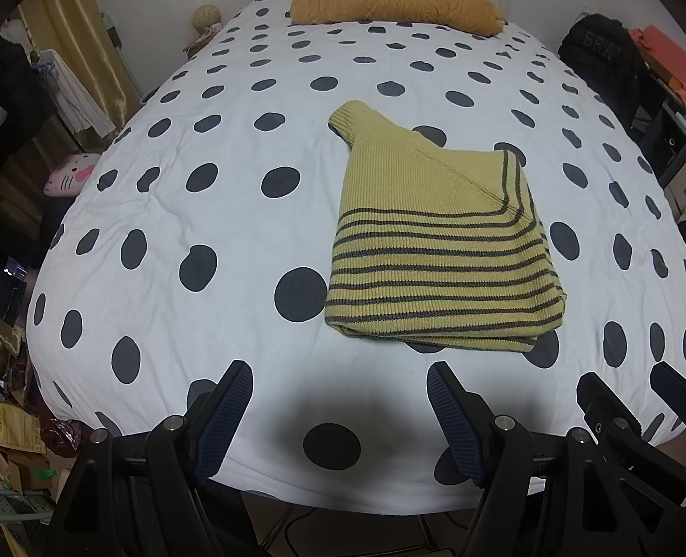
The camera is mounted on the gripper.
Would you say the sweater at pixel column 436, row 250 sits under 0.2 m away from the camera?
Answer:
nope
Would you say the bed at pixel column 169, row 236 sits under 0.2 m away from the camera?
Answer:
nope
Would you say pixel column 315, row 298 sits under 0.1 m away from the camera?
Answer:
nope
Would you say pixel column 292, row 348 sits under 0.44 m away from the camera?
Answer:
yep
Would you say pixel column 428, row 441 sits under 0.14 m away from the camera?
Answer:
nope
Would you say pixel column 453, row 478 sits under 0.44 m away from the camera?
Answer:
yep
